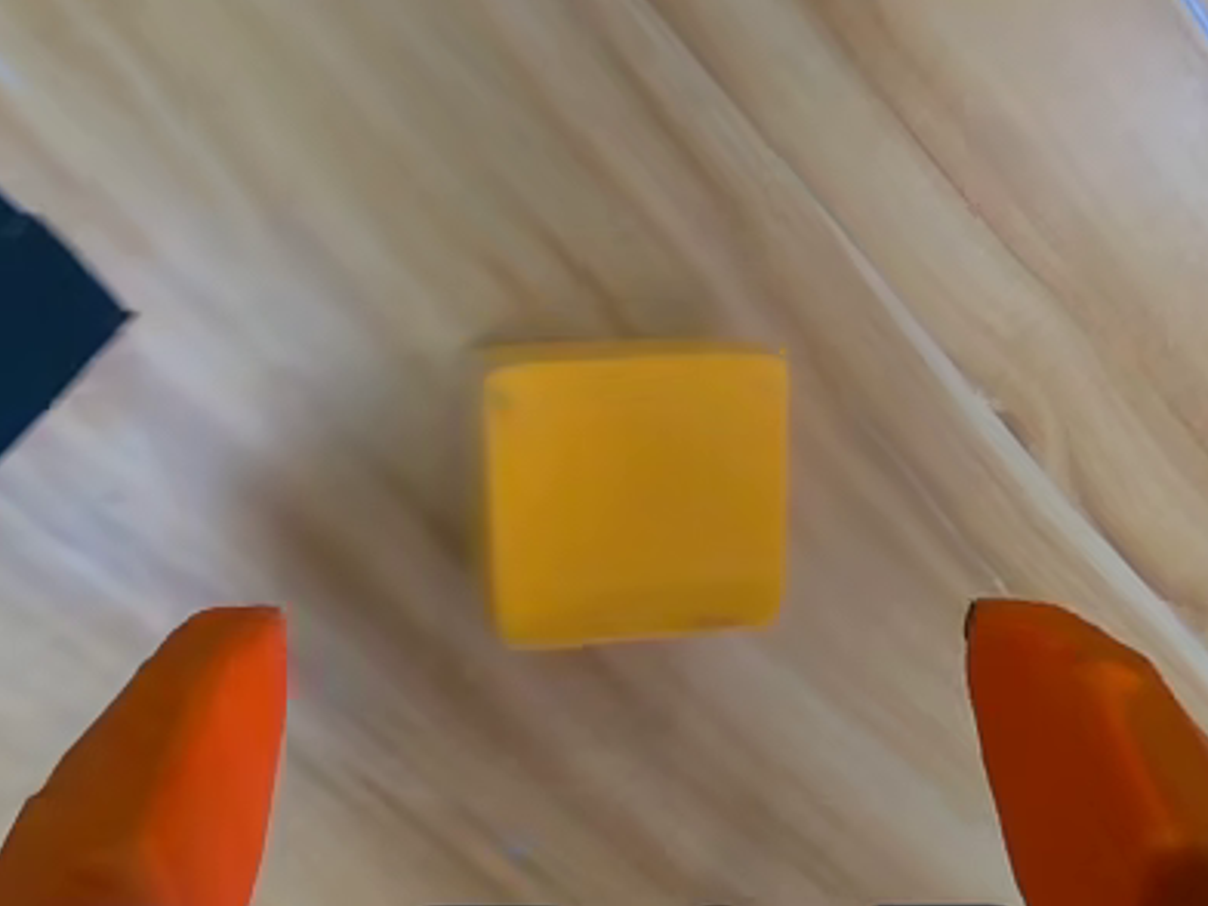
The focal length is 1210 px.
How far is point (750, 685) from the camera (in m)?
0.215
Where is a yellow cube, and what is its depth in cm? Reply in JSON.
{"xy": [633, 451], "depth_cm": 17.1}
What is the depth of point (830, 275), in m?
0.197
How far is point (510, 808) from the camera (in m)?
0.213
